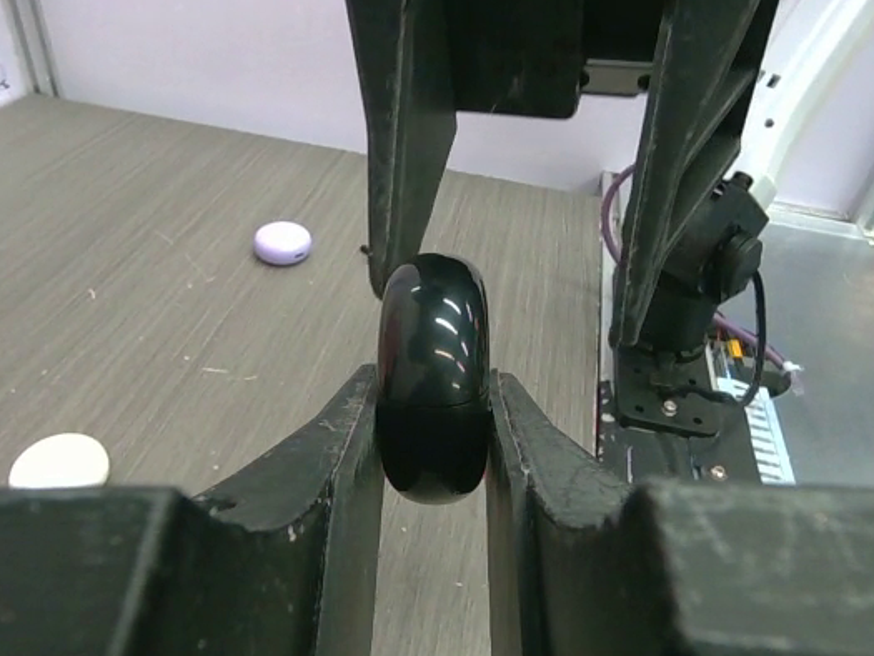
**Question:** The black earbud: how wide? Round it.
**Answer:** 0.02 m

